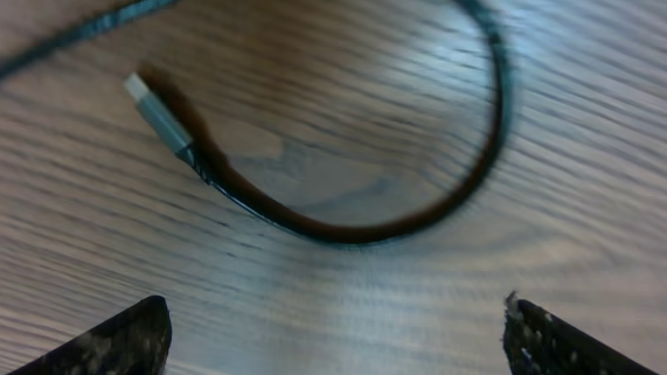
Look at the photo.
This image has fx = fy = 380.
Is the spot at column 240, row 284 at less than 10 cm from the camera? nope
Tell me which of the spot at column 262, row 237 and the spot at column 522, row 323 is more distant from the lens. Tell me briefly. I think the spot at column 262, row 237.
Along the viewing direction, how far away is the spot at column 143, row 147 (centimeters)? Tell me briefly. The camera is 13.9 cm from the spot at column 143, row 147.
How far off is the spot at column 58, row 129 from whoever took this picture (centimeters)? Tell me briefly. Roughly 13.8 cm from the viewpoint.
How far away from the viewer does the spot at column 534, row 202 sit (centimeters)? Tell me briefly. That's 13.6 cm.
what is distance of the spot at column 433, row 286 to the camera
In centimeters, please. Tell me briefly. About 15.4 cm from the camera.
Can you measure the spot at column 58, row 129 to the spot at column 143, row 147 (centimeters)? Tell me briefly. Close to 3.1 cm.
